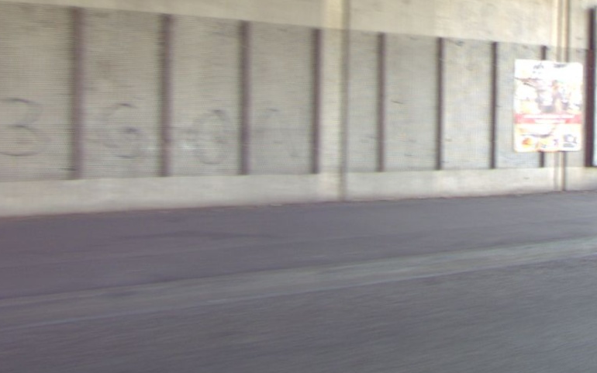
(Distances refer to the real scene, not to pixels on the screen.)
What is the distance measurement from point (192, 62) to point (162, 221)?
2.21 m

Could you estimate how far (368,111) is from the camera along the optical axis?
1123 centimetres

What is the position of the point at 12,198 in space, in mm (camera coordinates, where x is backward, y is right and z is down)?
(-9529, -3274, 116)

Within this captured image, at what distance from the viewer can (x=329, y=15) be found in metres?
11.0

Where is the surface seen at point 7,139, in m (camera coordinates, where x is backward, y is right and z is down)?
(-9.44, -3.33, -0.55)

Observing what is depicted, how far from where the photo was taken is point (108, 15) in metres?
9.71

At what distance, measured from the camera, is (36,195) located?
9622mm

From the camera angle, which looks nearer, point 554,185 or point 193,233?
point 193,233

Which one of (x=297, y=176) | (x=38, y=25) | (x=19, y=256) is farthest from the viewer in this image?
(x=297, y=176)

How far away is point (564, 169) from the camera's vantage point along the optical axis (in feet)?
42.4

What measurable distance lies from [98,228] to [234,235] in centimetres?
149

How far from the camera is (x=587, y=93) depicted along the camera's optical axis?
42.4ft

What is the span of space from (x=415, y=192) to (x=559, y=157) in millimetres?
2983

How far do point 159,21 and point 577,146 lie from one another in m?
7.38

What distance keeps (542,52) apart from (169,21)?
6260 millimetres

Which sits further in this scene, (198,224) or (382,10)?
(382,10)

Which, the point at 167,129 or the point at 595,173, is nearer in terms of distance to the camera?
the point at 167,129

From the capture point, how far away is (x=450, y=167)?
11900mm

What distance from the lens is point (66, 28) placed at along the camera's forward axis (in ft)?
31.3

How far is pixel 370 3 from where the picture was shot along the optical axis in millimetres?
11106

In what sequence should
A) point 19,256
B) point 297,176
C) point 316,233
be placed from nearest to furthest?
point 19,256
point 316,233
point 297,176

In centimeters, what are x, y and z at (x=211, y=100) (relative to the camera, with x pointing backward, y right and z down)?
(-1034, -113, -110)

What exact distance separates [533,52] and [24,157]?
25.8 feet
